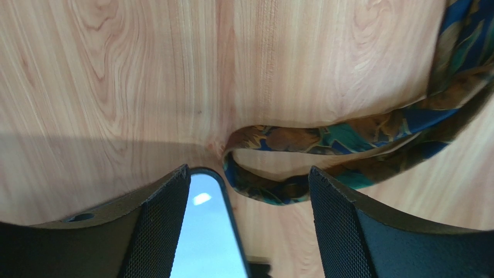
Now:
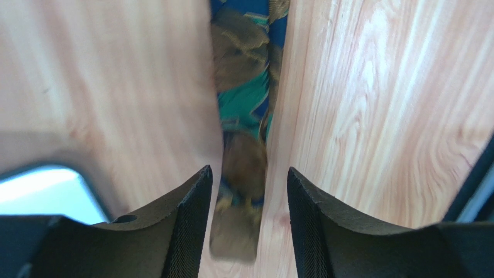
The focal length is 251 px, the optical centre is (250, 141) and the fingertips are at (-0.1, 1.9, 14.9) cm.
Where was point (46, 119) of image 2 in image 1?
[192, 133]
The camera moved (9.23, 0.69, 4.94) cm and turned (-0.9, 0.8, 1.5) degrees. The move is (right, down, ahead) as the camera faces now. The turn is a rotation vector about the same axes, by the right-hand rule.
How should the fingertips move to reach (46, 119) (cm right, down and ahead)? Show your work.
Same point in image 1: (192, 133)
Lens distortion: small
Corrected for the turn = (192, 133) rotated by (0.9, -0.8, -1.5) degrees = (188, 131)
Disparity in x = 188 - 46 = 142 px
Pixels from centre = 188 - 250 = -62 px
Depth = (focal length · move right - pixels from centre · move ahead) / disparity = (251 · 9.23 - (-62) · 4.94) / 142 = (2316.73 - (-306.28)) / 142 = 2623.01 / 142 = 18.5 cm
Right of the camera ≈ -15.2 cm
Down from the camera ≈ -1.6 cm
Offset = (right, down, depth) - fingertips = (-15.2, -1.6, 18.5) - (-0.1, 1.9, 14.9) = (-15.1, -3.5, 3.6) cm
Between the fingers? no
